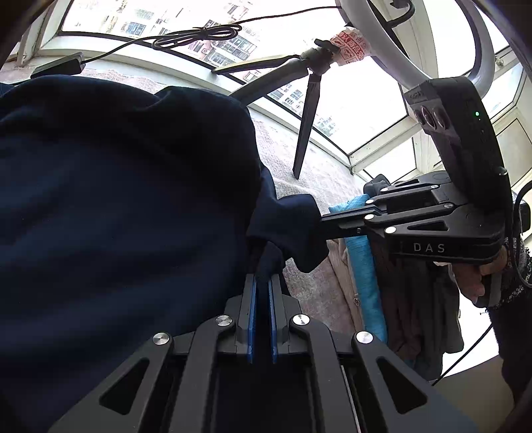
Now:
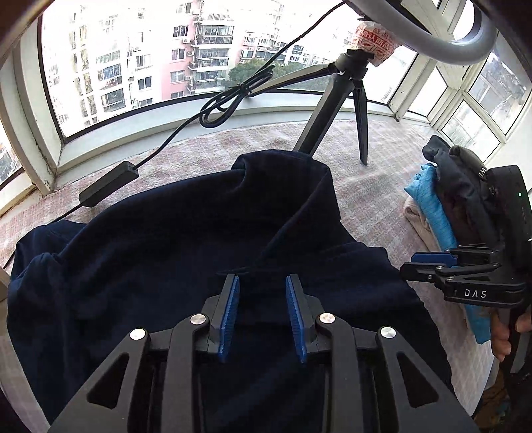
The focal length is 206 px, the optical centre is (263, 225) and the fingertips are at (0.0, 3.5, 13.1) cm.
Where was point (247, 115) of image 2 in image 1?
[206, 88]
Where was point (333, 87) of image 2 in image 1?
[285, 64]
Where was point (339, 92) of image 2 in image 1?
[289, 71]
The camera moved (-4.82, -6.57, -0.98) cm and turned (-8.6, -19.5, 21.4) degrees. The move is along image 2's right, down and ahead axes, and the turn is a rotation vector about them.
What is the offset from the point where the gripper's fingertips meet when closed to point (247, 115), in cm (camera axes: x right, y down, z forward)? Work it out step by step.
Match in image 1: (206, 88)
Lens distortion: too large to triangulate
Depth by eye: about 29.5 cm
Right of the camera: about -2.6 cm
Down from the camera: about -17.7 cm
Offset = (right, down, depth) - fingertips = (-2.6, -17.7, 29.5) - (0.0, 3.5, 13.1) = (-2.6, -21.2, 16.4) cm
If I closed now, would that point be between the fingertips? no
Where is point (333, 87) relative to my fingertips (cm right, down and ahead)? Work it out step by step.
Match in image 1: (285, 64)
Lens distortion: too large to triangulate
Depth by eye: about 13.8 cm
Right of the camera: about 5.9 cm
Down from the camera: about -11.7 cm
Offset = (right, down, depth) - fingertips = (5.9, -11.7, 13.8) - (0.0, 3.5, 13.1) = (5.9, -15.2, 0.7) cm
If I closed now, would that point be between the fingertips? no
